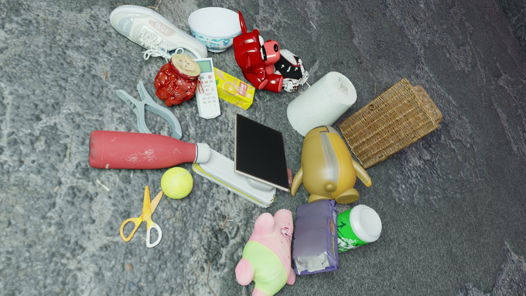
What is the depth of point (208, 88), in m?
0.901
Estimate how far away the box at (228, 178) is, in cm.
87.4
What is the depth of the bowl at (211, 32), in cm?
100.4
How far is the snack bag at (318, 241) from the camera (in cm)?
84.1
